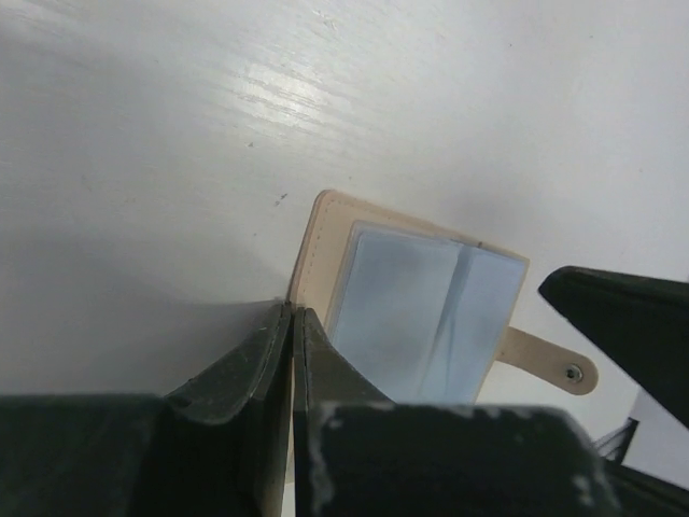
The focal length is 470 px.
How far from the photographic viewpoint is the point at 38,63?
8.7 cm

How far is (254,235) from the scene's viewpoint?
0.135 m

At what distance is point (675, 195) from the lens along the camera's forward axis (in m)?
0.441

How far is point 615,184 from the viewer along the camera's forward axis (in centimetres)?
32.6

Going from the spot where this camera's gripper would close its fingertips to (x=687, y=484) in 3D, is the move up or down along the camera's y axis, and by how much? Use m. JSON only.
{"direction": "down", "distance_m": 0.272}

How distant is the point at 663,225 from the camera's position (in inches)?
17.46

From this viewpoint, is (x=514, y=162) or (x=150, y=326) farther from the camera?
(x=514, y=162)

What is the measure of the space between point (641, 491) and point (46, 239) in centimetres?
13.5

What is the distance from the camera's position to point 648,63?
29.8 centimetres

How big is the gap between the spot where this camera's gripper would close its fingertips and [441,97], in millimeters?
96

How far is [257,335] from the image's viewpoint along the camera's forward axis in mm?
113

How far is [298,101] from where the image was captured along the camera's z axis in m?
0.131

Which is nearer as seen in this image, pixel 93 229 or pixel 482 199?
pixel 93 229

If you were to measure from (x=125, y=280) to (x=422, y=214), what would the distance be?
0.381 ft

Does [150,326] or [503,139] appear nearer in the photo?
[150,326]

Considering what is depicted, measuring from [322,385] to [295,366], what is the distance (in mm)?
14

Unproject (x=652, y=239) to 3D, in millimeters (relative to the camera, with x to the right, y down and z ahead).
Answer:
(276, -17, 437)

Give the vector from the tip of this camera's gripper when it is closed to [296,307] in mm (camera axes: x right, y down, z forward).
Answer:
(0, -2, 4)

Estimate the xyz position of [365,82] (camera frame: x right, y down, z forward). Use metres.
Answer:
(0.006, -0.055, 0.146)

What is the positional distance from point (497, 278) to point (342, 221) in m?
0.117

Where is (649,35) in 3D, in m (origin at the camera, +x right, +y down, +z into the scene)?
(0.178, -0.131, 0.286)

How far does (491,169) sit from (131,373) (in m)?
0.168

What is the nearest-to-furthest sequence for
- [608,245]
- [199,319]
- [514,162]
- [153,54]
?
1. [153,54]
2. [199,319]
3. [514,162]
4. [608,245]

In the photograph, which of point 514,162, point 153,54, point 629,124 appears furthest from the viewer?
point 629,124

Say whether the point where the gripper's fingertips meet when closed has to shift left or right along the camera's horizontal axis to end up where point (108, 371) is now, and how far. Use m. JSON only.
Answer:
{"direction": "left", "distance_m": 0.045}

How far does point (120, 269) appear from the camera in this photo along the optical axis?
0.110 m

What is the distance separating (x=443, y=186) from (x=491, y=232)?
0.052 meters
